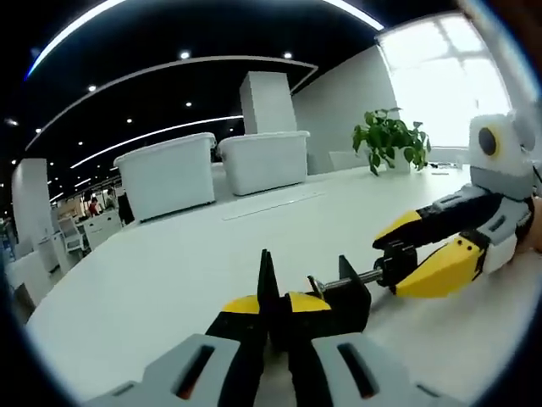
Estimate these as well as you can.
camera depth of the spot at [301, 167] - 80.9 cm
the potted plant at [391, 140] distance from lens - 62.7 cm
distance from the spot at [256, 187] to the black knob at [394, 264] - 69.2 cm
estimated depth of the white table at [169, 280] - 18.3 cm
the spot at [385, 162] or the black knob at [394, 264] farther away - the spot at [385, 162]
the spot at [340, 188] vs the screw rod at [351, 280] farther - the spot at [340, 188]
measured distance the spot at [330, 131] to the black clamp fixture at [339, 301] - 372.6 cm
